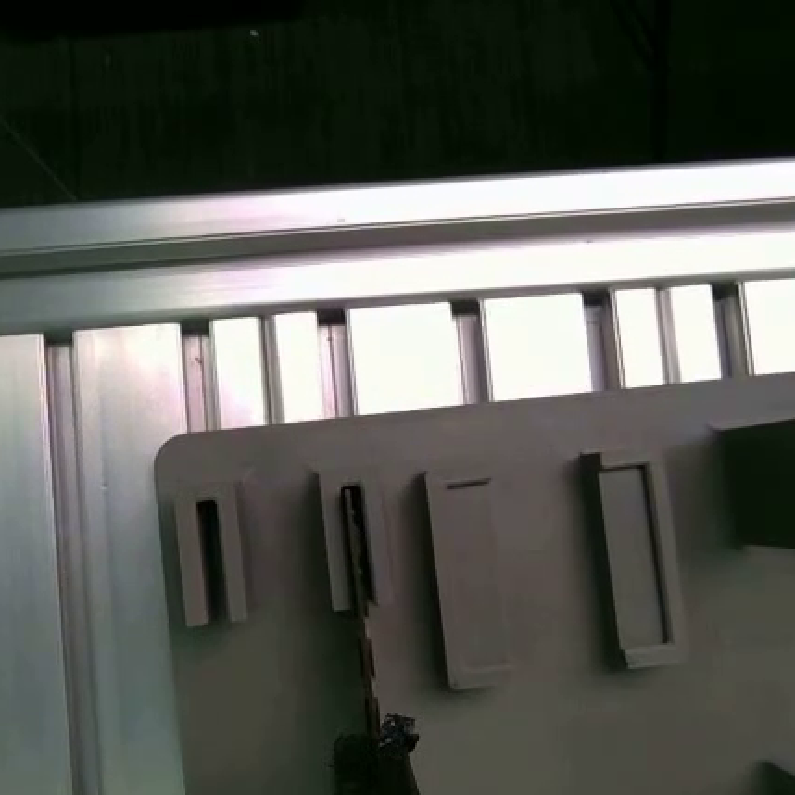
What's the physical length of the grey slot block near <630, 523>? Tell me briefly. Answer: It measures roughly 56 mm.
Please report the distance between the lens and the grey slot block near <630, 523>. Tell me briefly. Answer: The grey slot block near <630, 523> sits about 197 mm away.
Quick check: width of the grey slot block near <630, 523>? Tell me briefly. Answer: 20 mm, roughly.
